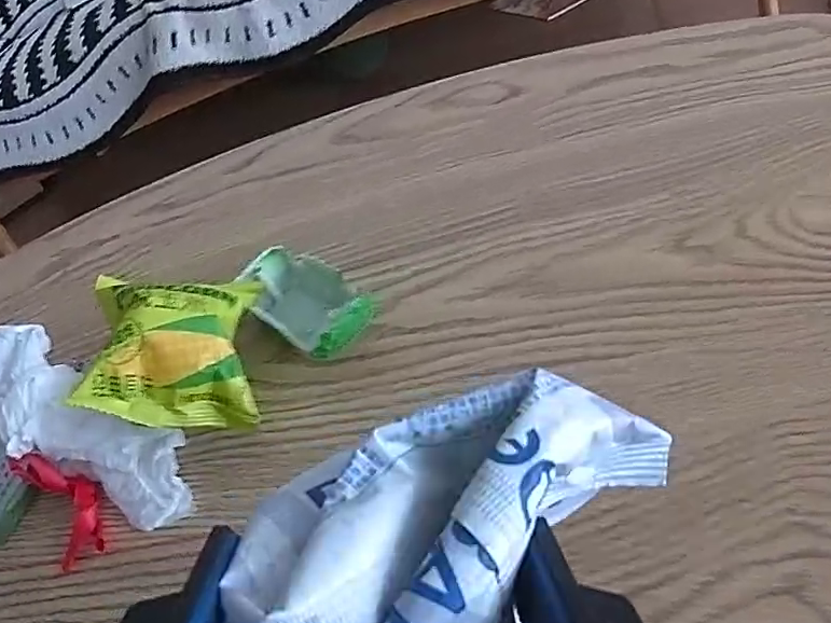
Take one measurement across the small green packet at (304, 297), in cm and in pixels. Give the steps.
Actual size ~ 3.6 cm
Edge pixels: (277, 333), (330, 266)
Size in pixels = sqrt((330 - 277)**2 + (333 - 266)**2) = 85 px
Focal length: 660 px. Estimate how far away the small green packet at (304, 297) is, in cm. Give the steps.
Depth = focal length * actual size / size in pixels = 660 * 3.6 / 85 = 28.0 cm
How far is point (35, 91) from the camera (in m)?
0.953
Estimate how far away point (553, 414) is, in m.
0.118
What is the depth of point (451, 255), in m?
0.302
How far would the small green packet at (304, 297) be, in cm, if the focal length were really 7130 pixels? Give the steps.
Depth = focal length * actual size / size in pixels = 7130 * 3.6 / 85 = 302.0 cm
